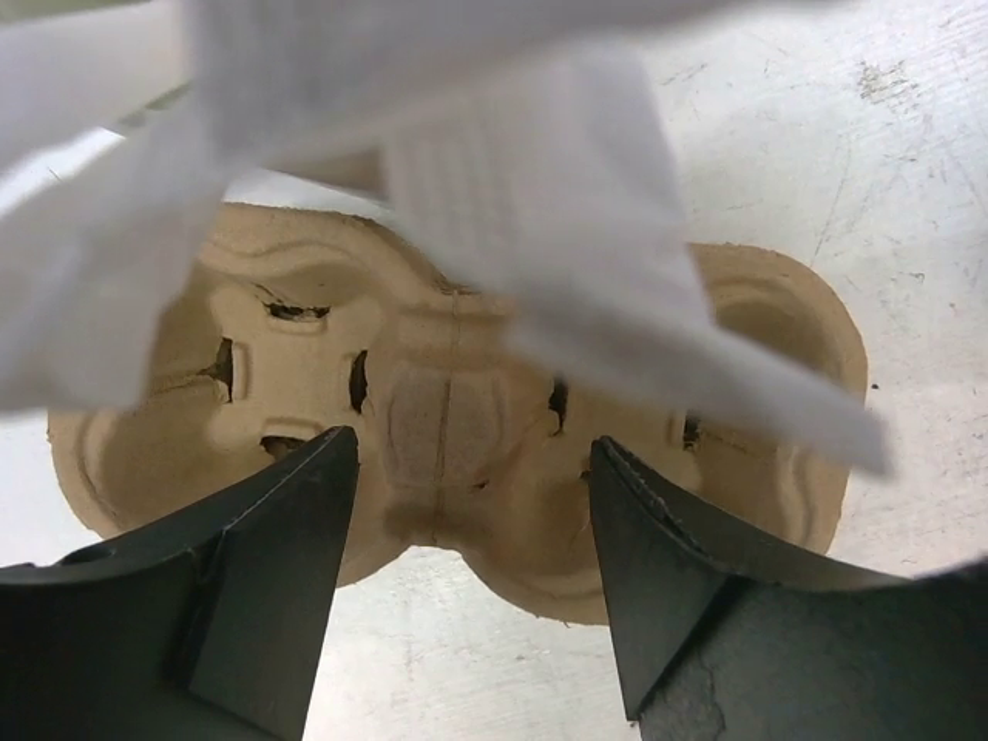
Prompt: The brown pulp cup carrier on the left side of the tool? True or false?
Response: True

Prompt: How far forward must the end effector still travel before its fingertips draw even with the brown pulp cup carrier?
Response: Roughly 54 millimetres

